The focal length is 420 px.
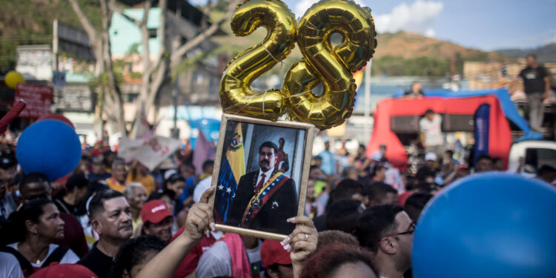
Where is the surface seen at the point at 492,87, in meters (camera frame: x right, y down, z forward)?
(9.51, -2.30, 18.67)

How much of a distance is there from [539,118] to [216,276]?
958 cm

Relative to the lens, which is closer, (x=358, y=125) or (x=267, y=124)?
(x=267, y=124)

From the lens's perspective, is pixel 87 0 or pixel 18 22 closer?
pixel 87 0

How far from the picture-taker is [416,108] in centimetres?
917

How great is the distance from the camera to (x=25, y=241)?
11.1 ft

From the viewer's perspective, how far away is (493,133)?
7516mm

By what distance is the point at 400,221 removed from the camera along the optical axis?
106 inches

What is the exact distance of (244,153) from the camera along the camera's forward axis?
6.91 ft

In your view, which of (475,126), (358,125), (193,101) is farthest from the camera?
(193,101)

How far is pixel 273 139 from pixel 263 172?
171mm

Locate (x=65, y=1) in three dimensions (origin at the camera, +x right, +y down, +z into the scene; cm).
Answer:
(-743, -482, 1474)

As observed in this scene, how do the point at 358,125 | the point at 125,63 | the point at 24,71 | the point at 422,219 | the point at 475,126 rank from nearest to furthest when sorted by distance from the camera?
the point at 422,219, the point at 475,126, the point at 125,63, the point at 24,71, the point at 358,125

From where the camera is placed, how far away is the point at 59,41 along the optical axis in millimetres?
24094

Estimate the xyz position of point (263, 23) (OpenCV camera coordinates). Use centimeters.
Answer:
(-8, -61, 221)

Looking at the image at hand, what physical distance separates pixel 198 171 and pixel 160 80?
15.6 feet

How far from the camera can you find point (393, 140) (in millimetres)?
9453

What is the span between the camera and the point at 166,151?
25.0 feet

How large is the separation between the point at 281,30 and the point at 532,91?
891 centimetres

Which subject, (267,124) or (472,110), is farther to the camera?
(472,110)

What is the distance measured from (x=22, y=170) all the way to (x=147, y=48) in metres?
9.42

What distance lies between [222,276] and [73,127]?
3033 millimetres

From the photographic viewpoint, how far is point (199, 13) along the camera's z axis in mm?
38375
